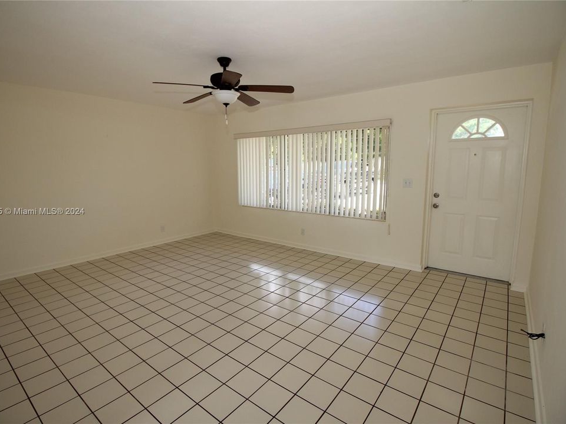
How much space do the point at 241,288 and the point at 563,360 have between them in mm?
2795

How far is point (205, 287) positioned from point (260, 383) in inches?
69.2

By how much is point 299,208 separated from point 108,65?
3376 millimetres

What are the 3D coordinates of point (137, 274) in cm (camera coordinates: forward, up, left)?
(398, -86, 203)

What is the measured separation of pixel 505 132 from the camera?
11.3 ft

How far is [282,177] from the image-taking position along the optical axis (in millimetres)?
5314

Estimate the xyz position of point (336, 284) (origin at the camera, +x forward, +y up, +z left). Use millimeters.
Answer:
(3630, -897, -658)

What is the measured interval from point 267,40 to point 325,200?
2.78 m

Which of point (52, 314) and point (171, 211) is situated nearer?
point (52, 314)

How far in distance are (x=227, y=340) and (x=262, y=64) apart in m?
2.69

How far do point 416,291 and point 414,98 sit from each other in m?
2.44

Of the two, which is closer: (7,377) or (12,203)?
(7,377)

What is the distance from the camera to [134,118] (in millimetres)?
4888

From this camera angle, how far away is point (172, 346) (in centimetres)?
238

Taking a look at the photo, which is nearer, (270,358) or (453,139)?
(270,358)

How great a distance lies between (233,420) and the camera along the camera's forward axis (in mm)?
1696

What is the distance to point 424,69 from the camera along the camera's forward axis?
3259 millimetres

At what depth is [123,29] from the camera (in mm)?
2247

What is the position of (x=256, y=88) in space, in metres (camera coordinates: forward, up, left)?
(2.72, 1.16, 0.25)

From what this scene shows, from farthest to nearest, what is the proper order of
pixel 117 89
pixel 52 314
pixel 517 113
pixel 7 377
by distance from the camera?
pixel 117 89 > pixel 517 113 > pixel 52 314 > pixel 7 377

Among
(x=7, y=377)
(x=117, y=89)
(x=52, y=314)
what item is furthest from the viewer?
(x=117, y=89)

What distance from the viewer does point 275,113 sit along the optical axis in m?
5.17

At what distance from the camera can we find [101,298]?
3.23 meters
